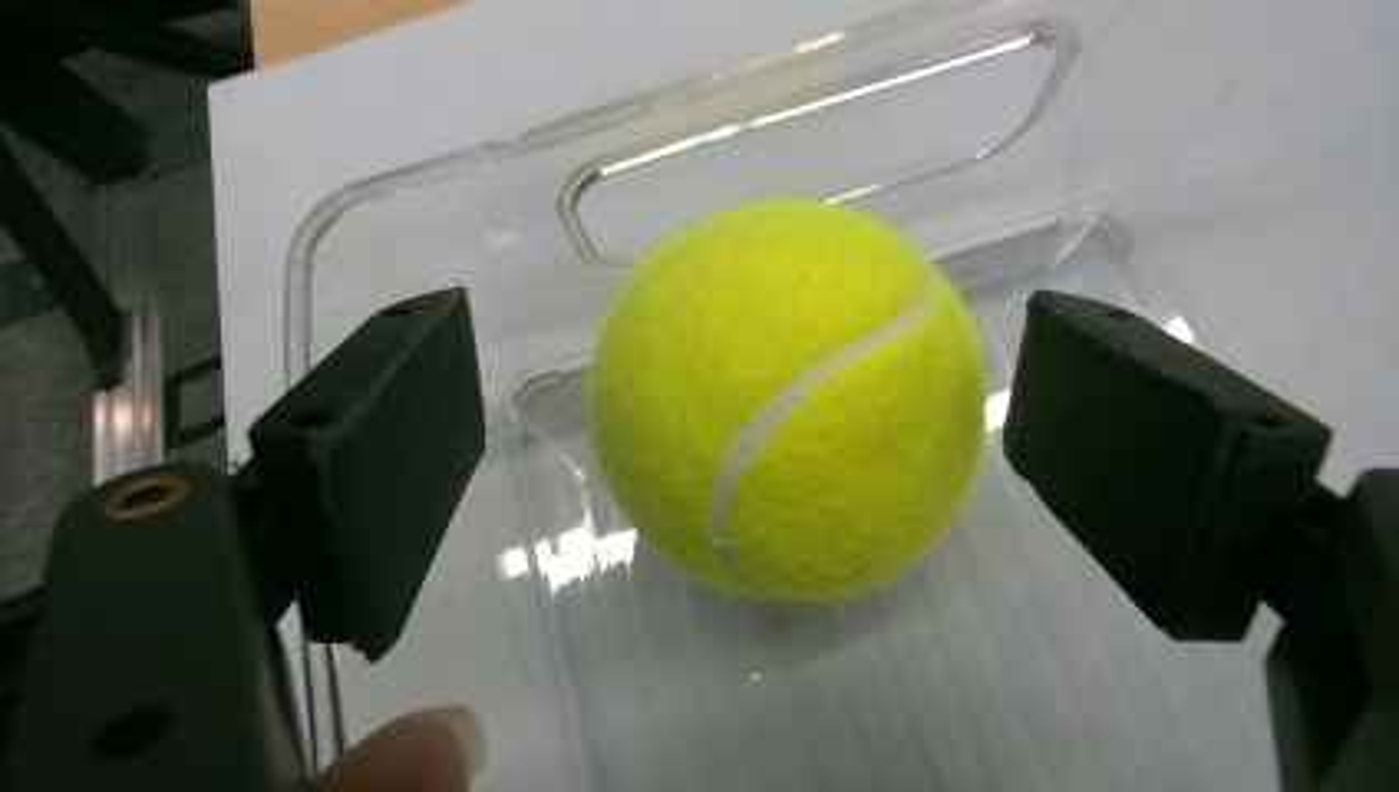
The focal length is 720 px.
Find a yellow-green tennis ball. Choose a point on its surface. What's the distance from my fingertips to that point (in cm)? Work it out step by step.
Where the fingertips would meet: at (731, 365), depth ≈ 10.8 cm
Yellow-green tennis ball: at (790, 374), depth ≈ 9.8 cm
Ahead = object depth - fingertip depth = 9.8 - 10.8 = -1.0 cm
Right of the fingertips ≈ 0.8 cm
Down from the fingertips ≈ 0.2 cm
Straight-line distance = √(ahead² + right² + down²) = √((-1.0)² + 0.8² + 0.2²) = 1.3 cm
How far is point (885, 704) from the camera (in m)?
0.137
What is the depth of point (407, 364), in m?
0.084
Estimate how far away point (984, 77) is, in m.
0.183
